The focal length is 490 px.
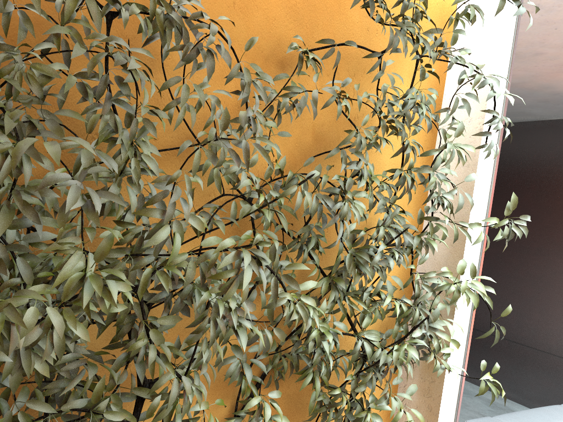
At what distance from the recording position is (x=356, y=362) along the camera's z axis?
214 cm

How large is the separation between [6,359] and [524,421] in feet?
8.78

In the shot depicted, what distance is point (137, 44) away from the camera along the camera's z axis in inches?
61.6

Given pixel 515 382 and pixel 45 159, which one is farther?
pixel 515 382

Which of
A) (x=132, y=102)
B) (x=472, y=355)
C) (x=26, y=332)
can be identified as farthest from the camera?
(x=472, y=355)

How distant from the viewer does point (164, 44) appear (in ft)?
4.58

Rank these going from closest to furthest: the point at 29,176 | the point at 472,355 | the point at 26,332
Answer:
the point at 26,332, the point at 29,176, the point at 472,355

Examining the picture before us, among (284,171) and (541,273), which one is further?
(541,273)

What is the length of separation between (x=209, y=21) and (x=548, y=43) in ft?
8.70

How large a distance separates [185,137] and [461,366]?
1.60 metres

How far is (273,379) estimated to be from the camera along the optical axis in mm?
1968

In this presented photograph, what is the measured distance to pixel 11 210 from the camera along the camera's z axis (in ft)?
3.50

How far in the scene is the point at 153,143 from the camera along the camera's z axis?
1.62 meters

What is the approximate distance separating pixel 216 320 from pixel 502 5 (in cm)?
163

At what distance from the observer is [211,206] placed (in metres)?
1.50

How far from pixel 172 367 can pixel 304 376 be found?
705mm

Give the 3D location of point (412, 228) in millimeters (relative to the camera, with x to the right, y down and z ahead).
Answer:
(512, 68, 1904)

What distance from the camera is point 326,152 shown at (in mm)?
1831

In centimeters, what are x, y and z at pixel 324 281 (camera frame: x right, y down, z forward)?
(16, 26, 181)

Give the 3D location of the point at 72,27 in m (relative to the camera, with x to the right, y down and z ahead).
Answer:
(-0.49, -0.43, 1.15)

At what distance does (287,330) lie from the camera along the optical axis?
1.98 m

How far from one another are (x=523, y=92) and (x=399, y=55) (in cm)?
277

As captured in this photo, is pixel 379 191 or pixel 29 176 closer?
pixel 29 176
